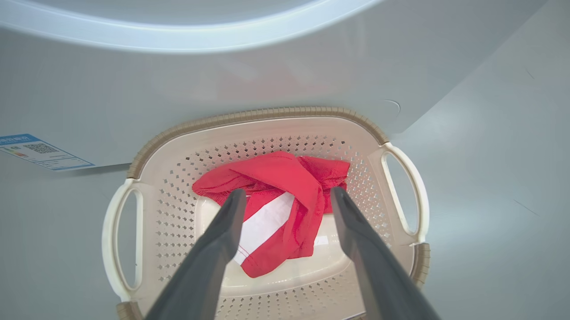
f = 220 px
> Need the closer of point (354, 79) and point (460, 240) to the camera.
point (354, 79)
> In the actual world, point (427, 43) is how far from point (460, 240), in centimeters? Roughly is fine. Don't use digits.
thirty centimetres
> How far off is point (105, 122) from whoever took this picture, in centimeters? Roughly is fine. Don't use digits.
twenty-two centimetres
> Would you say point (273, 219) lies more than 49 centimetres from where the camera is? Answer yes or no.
no
